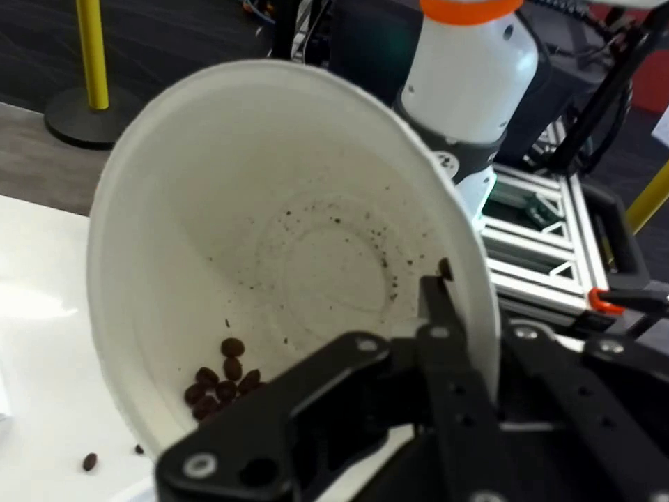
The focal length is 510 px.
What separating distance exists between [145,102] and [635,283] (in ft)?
6.171

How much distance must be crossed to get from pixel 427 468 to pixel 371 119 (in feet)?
0.296

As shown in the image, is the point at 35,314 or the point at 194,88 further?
the point at 35,314

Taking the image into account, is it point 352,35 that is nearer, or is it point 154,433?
point 154,433

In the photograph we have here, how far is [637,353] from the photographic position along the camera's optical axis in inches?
4.50

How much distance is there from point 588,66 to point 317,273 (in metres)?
0.579

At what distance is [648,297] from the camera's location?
0.560m

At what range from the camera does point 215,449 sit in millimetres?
88

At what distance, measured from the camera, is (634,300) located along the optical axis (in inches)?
22.21

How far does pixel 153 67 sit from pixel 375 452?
2.438 meters

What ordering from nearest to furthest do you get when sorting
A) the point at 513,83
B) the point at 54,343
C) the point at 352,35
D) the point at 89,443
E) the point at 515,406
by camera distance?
1. the point at 515,406
2. the point at 89,443
3. the point at 54,343
4. the point at 513,83
5. the point at 352,35

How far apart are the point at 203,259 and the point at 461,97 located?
0.326 metres

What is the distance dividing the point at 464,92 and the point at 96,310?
1.205 feet

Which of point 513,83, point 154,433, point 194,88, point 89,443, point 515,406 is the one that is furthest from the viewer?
point 513,83

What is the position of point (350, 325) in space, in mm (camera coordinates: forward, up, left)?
(204, -30, -6)

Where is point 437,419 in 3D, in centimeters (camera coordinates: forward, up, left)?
(8.8, -2.9, -1.8)

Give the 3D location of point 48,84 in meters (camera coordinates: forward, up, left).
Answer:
(2.012, 0.638, 1.089)

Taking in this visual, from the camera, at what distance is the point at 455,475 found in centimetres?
7.2

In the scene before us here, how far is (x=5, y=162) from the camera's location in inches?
66.91

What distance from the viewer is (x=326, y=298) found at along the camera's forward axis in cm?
20.7

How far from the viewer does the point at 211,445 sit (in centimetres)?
8.9

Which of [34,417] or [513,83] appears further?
[513,83]

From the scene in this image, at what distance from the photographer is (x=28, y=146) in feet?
5.808
